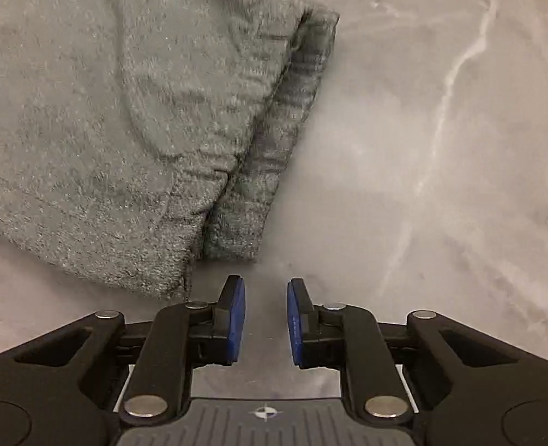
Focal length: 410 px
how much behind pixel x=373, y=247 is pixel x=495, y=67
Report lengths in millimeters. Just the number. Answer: 35
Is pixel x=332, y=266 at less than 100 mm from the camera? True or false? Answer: False
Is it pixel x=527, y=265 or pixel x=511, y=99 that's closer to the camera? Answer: pixel x=527, y=265
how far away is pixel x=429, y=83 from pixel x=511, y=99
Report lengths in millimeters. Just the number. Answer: 62
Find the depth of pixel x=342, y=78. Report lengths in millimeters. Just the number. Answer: 213
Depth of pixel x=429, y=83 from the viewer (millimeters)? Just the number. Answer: 217
